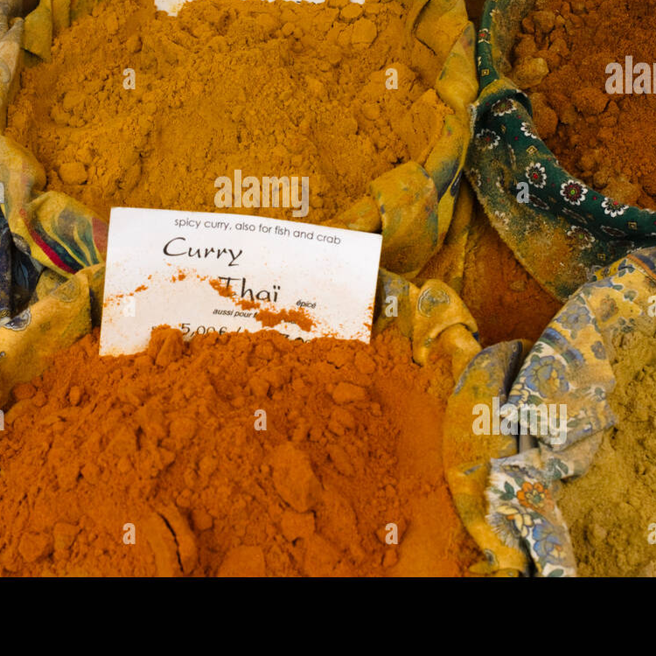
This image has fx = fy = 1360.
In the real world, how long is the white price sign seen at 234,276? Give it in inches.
6.0 inches.
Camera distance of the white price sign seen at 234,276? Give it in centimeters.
77.0 centimeters.
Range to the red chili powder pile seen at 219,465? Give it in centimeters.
69.8 centimeters.
